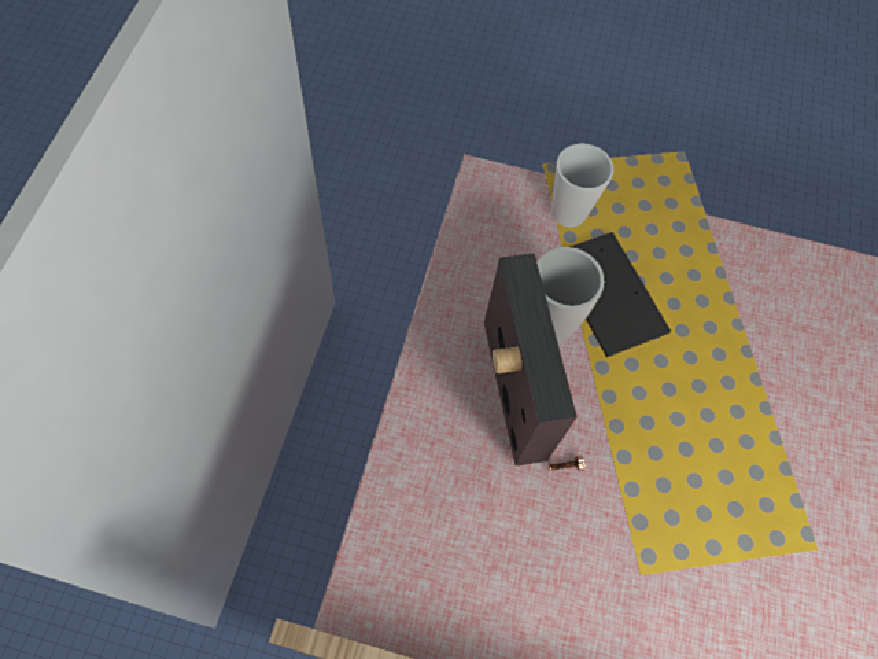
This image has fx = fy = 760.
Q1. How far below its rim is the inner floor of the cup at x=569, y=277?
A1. 4.8 in

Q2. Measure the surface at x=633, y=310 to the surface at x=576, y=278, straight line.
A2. 4.5 in

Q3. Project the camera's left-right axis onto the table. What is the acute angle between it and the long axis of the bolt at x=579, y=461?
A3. 9°

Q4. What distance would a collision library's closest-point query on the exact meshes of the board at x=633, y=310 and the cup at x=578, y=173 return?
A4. 1.2 in

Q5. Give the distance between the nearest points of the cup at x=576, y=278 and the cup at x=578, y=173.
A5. 4.2 in

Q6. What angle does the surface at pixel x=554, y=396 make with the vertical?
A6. 90°

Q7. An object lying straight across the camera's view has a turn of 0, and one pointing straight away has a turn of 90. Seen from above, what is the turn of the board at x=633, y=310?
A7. 67°

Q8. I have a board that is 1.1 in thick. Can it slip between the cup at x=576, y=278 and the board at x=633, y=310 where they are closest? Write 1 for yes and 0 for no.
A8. 0

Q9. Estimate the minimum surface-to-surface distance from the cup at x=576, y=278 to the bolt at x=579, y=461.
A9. 6.0 in

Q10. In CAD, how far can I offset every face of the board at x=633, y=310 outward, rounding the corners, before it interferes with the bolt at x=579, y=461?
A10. 5.7 in

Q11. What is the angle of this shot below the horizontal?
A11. 65°

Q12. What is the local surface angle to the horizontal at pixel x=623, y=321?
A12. 0°

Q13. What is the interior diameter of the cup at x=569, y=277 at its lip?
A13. 3.0 in

